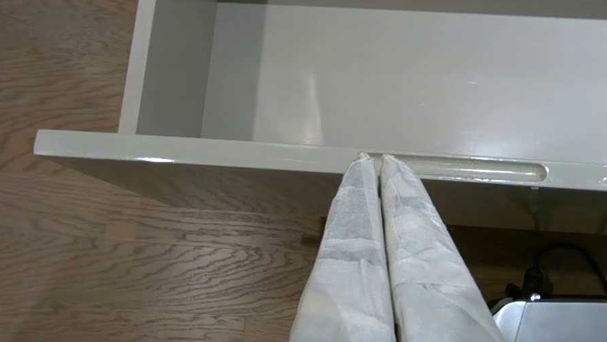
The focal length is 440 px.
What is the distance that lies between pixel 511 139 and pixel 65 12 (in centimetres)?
102.2

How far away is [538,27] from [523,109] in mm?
108

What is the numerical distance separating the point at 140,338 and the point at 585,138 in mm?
834

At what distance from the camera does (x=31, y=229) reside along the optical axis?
0.950 m

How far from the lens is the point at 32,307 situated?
0.910m

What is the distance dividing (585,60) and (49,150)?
0.565m

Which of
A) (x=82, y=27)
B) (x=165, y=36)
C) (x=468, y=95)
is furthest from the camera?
(x=82, y=27)

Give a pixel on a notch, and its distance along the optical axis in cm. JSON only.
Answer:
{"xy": [479, 169], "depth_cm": 29.3}

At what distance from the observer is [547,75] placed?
51.3cm

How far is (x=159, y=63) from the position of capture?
16.66 inches

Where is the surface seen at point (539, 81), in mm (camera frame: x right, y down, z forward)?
(283, -107, 512)

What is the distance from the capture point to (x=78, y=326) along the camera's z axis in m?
0.890

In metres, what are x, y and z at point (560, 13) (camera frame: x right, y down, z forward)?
(0.317, -0.194, 0.528)

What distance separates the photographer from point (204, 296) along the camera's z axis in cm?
87.9

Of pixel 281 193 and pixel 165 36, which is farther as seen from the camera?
pixel 165 36

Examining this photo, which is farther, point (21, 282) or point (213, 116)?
point (21, 282)

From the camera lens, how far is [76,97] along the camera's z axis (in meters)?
1.014

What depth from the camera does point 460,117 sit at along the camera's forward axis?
0.513m
